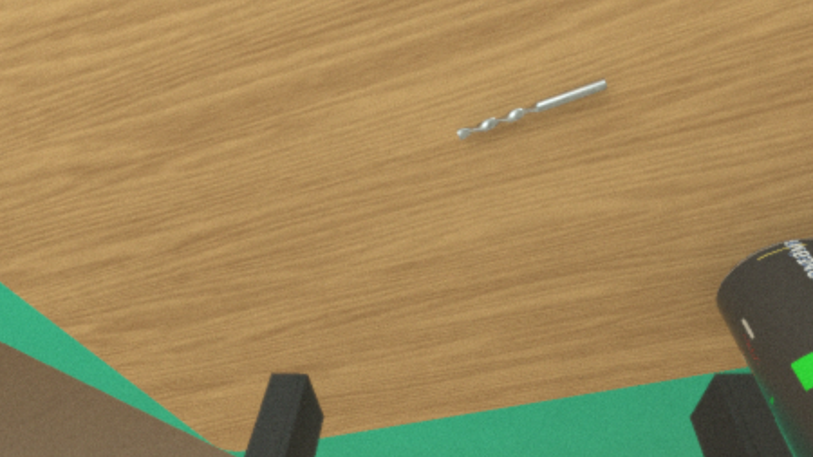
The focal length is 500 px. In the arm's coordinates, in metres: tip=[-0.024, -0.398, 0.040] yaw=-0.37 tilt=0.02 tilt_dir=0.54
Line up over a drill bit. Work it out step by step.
Drill bit: at (539, 107)
Going straight down, the gripper lands at: (485, 150)
Offset right in the image ≈ 0.020 m
Offset up in the image ≈ 0.022 m
Image right, in the arm's axes = (cos(yaw), sin(yaw)) = (cos(-0.37), sin(-0.37)) = (0.932, -0.362)
Image up, in the arm's axes = (-sin(yaw), cos(yaw)) = (0.362, 0.932)
Move = offset right × image right + offset up × image up = 0.020 × (0.932, -0.362) + 0.022 × (0.362, 0.932) = (0.027, 0.013) m
Goal = tip + move = (-0.024, -0.398) + (0.027, 0.013) = (0.003, -0.385) m
Length of the move = √(0.027² + 0.013²) = 0.030 m
Lined up already (within 0.02 m)? 0.030 ≥ 0.02, so no
